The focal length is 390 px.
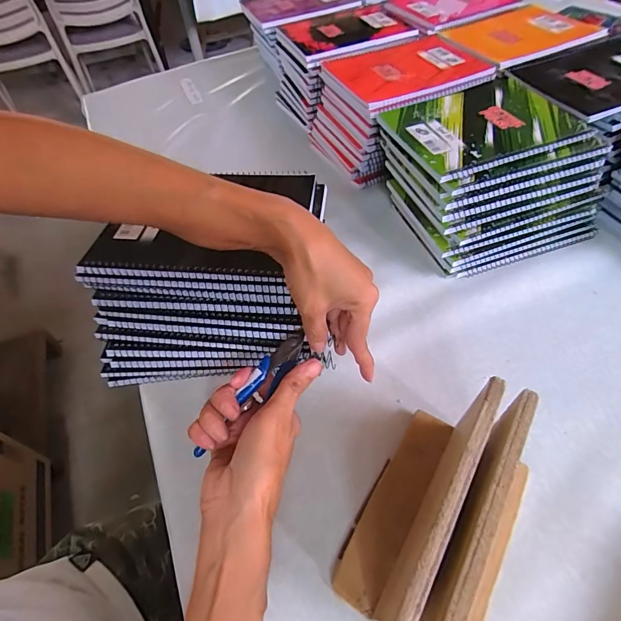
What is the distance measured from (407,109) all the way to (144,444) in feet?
4.065

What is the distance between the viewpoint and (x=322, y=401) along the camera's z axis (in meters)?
0.374

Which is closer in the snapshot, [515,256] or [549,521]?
[549,521]

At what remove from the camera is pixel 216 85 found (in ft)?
2.811

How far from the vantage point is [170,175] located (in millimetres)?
246

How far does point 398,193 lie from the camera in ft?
1.657

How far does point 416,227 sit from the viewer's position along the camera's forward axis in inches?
18.86

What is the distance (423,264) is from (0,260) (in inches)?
81.45

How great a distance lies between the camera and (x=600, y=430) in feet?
1.126

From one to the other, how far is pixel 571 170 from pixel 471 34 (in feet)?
1.174

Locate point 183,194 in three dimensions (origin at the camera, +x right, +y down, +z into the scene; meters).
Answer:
(-0.082, -0.075, 0.249)

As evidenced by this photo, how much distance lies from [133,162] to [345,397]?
10.43 inches

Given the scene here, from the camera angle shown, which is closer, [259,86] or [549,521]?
[549,521]

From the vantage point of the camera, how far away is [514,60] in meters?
0.551

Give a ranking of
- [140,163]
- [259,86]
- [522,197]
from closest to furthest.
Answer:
[140,163], [522,197], [259,86]

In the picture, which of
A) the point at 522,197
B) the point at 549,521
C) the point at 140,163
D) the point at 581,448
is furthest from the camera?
the point at 522,197

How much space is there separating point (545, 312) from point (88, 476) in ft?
4.363

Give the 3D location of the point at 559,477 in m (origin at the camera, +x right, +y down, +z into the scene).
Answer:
(0.208, 0.139, 0.322)

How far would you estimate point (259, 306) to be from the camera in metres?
0.343

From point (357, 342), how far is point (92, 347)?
54.23 inches

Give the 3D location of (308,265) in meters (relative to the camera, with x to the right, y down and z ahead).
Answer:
(-0.002, -0.031, 0.269)

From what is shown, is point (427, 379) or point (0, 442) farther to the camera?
point (0, 442)

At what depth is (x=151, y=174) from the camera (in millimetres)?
242
